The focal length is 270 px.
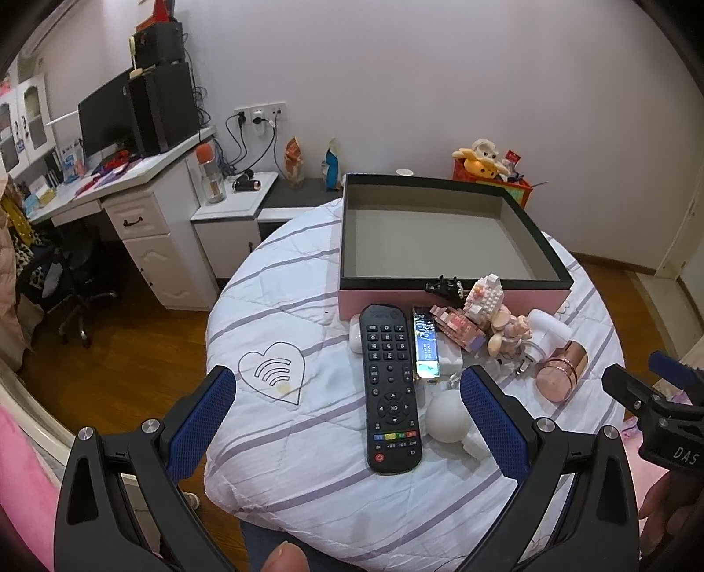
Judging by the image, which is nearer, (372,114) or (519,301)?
(519,301)

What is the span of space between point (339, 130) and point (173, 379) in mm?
1312

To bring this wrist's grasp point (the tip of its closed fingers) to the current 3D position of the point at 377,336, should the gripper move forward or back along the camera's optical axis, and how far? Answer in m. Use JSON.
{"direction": "forward", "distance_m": 0.104}

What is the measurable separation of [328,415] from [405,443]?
0.069 meters

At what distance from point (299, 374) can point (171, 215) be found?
92.5 centimetres

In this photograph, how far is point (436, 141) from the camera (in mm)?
1059

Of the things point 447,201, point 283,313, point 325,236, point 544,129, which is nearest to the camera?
point 283,313

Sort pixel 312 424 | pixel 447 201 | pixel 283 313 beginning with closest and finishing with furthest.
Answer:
pixel 312 424 < pixel 283 313 < pixel 447 201

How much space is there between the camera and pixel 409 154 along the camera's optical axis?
44.10 inches

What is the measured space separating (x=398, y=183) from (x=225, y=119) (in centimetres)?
107.9

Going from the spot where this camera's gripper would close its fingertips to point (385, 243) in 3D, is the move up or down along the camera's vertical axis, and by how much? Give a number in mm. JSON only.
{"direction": "up", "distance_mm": 97}

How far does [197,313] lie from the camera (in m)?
1.195

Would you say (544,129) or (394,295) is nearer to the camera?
(394,295)

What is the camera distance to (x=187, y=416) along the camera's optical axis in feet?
0.231

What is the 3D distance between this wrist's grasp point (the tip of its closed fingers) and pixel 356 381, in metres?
0.116

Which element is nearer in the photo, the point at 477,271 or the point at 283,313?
the point at 283,313

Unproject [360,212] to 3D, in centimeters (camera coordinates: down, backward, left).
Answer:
(-12.3, -42.1, -2.3)

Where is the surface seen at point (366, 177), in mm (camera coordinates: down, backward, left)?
(-177, -405, -33)

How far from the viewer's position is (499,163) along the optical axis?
34.78 inches

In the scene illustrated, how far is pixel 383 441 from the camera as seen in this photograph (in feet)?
0.616

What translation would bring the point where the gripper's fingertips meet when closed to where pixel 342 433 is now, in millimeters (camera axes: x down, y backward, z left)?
(84, -72, 2)

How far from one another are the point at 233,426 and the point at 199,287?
104.6 cm

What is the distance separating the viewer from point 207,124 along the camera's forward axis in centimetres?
99.9

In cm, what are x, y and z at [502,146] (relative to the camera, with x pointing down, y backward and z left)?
(-69.0, -101.8, -75.8)

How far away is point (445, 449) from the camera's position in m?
0.189

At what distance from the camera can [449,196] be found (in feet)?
1.362
